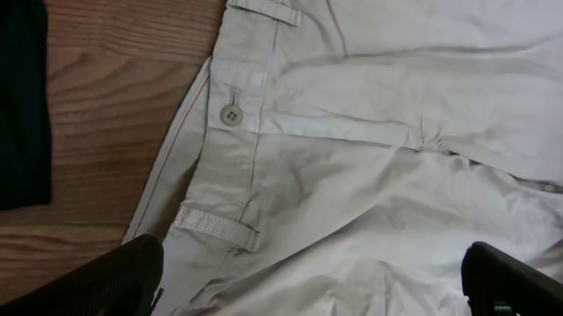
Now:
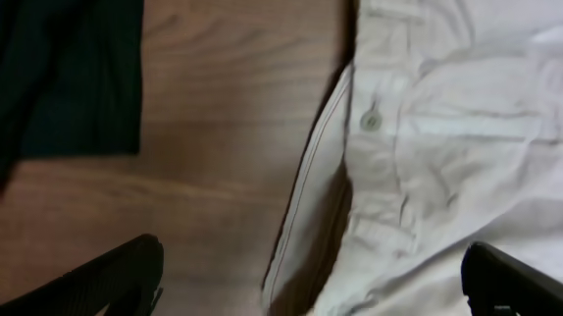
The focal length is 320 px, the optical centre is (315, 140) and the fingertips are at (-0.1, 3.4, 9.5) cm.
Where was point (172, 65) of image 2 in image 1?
[83, 105]
